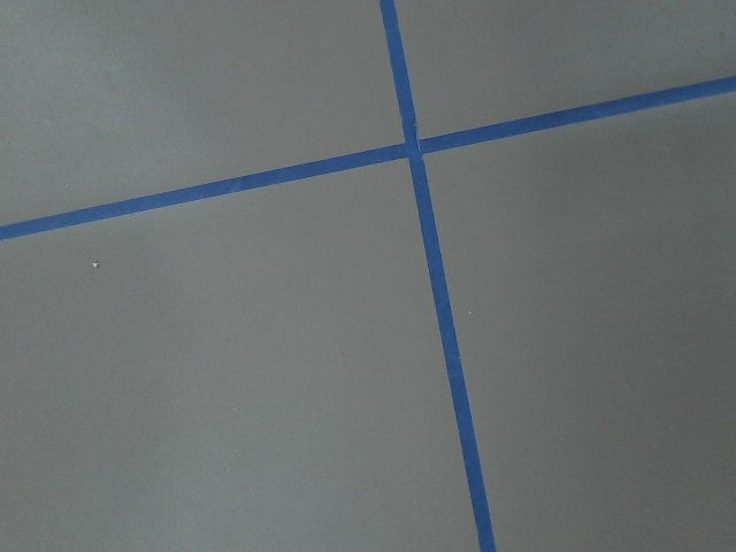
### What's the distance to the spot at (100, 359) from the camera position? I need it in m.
About 0.375 m.

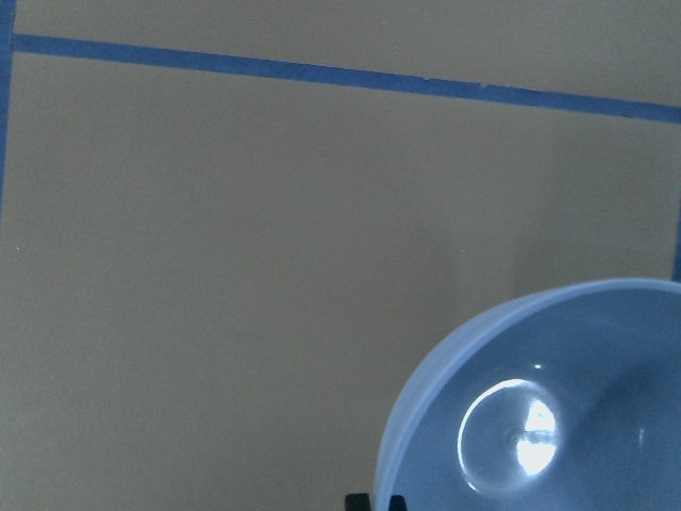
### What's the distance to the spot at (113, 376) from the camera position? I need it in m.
About 0.284 m.

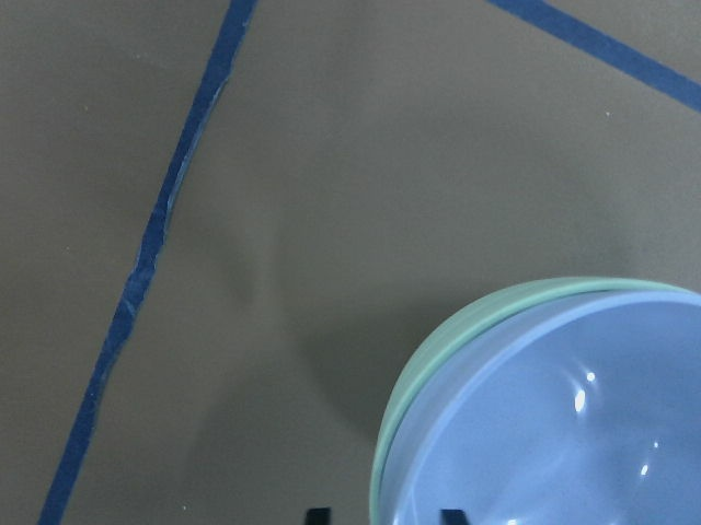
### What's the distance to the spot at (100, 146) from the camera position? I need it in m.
About 0.203 m.

